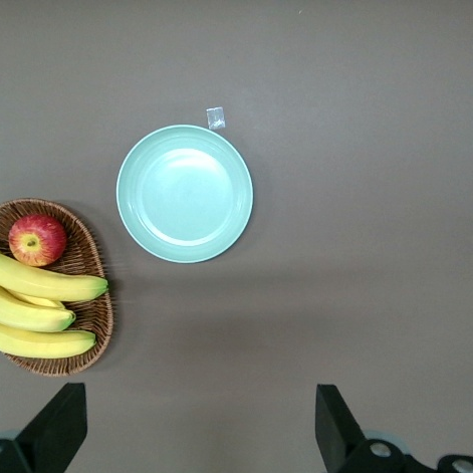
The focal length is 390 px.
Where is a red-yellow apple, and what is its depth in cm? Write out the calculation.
Pixel: (37, 238)
Opposite edges: (37, 214), (37, 265)
Size in the image = 265 - 214 = 51 px
Actual size ~ 7.3 cm
Depth = focal length * actual size / size in the image = 390 * 7.3 / 51 = 55.8 cm
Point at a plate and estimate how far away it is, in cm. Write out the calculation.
Pixel: (185, 186)
Opposite edges: (184, 125), (184, 262)
Size in the image = 262 - 125 = 137 px
Actual size ~ 20.0 cm
Depth = focal length * actual size / size in the image = 390 * 20.0 / 137 = 56.9 cm
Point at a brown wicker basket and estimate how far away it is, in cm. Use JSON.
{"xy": [79, 260], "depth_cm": 59.6}
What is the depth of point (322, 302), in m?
0.596
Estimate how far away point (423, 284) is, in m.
0.582
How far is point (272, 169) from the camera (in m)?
0.572
